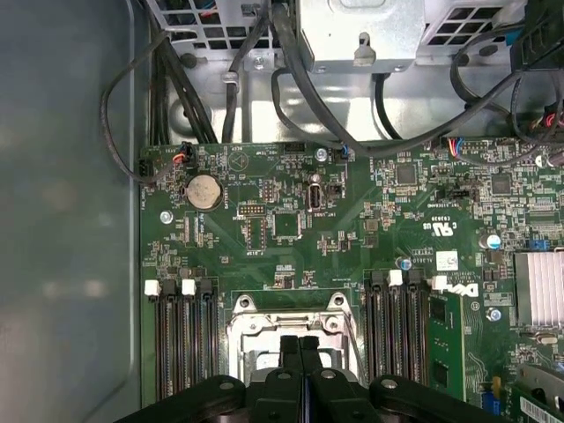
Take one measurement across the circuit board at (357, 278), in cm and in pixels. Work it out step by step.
Real size ≈ 22.5 cm
Edges: (141, 277), (515, 279)
Apparent size = √((515 − 141)² + (279 − 277)²) = 374 px
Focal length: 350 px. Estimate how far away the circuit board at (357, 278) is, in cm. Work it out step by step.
Distance = focal length × real size ÷ apparent size = 350 × 22.5 ÷ 374 = 21.1 cm
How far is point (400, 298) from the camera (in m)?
0.204
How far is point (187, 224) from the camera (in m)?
0.211
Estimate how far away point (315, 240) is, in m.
0.210
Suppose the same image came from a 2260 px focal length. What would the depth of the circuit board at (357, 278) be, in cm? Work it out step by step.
Distance = focal length × real size ÷ apparent size = 2260 × 22.5 ÷ 374 = 136.0 cm
